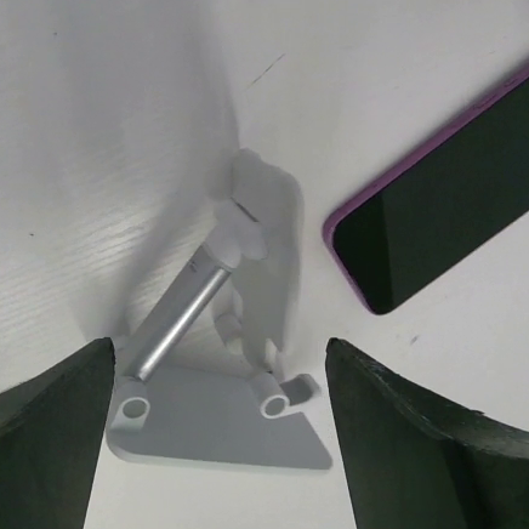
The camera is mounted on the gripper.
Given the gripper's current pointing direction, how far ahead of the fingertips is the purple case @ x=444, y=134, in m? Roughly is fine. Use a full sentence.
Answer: The forward distance from the fingertips along the approach axis to the purple case @ x=444, y=134 is 0.12 m.
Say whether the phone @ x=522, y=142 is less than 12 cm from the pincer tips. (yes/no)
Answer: no
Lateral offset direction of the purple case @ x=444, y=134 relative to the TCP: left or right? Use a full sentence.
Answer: Compared with the jaws, the purple case @ x=444, y=134 is off to the right.
